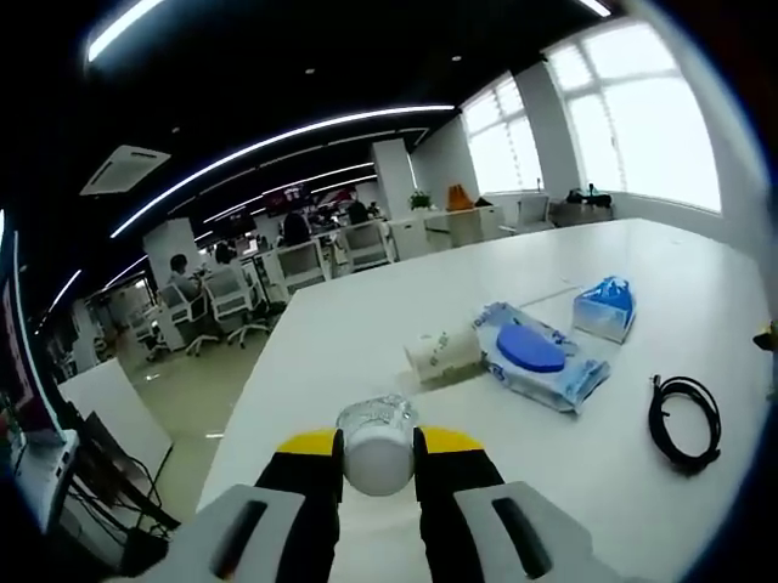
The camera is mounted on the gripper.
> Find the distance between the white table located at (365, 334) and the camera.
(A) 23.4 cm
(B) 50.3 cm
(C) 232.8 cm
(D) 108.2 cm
B
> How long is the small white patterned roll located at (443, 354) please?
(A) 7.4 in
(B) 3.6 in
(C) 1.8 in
B
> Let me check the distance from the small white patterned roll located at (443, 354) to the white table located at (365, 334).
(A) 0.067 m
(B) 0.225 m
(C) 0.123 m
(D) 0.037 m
B
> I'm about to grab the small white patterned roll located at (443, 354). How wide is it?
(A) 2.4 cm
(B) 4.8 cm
B
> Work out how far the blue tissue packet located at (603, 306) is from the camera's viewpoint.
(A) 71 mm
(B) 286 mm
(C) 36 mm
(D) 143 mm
B
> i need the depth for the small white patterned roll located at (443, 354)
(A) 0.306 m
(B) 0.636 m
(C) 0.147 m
A
